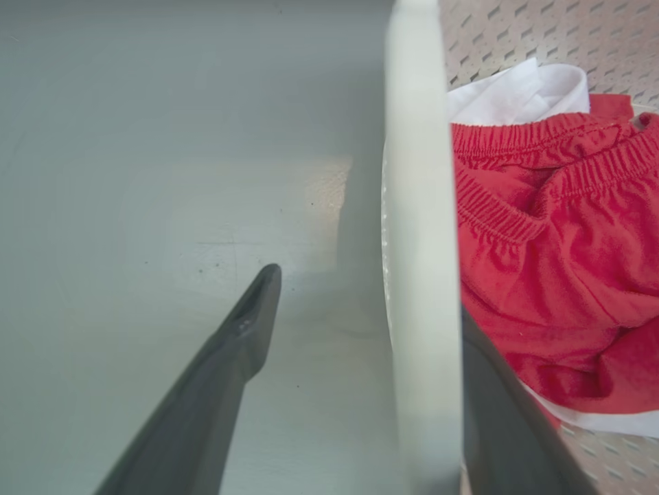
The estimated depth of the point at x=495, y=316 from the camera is 16.6 cm.
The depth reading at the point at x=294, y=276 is 21.0 cm.
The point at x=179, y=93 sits 21.2 cm from the camera.
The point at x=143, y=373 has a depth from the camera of 20.3 cm.
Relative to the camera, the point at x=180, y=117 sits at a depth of 21.2 cm.
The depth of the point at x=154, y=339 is 20.4 cm.
